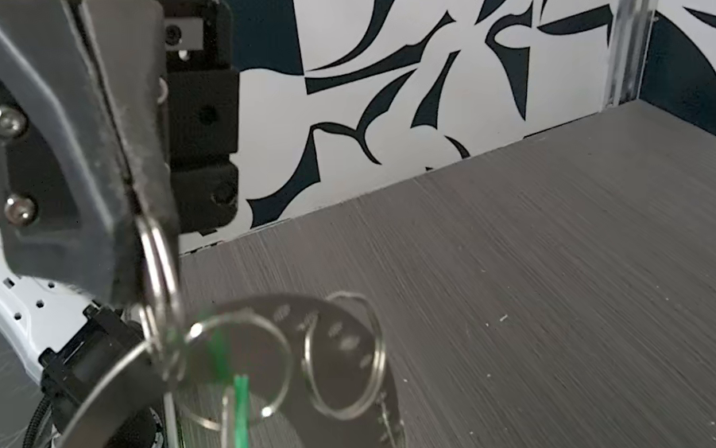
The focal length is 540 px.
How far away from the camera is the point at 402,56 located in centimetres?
75.1

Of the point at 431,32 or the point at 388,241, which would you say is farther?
the point at 431,32

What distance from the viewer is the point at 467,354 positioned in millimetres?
558

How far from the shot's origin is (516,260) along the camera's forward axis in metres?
0.646

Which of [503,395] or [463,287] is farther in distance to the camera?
[463,287]

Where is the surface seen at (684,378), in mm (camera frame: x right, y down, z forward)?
(258, 115, 532)

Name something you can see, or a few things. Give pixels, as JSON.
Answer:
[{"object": "keyring", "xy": [241, 364]}, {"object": "green-tagged key", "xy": [234, 438]}, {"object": "small split ring", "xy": [162, 261]}]

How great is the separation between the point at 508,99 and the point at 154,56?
0.806 metres

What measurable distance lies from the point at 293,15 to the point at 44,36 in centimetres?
59.2

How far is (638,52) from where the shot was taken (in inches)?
34.08

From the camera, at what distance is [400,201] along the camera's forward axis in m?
0.738

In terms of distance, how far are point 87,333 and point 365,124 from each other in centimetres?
49.5

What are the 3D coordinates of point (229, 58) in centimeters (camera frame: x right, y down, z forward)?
(-4.2, -5.0, 16.5)

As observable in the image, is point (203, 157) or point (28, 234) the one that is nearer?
point (28, 234)

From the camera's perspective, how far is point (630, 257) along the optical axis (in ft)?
2.094

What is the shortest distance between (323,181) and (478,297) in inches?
11.64

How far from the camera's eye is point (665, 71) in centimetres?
85.1

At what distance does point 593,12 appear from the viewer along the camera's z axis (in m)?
0.835
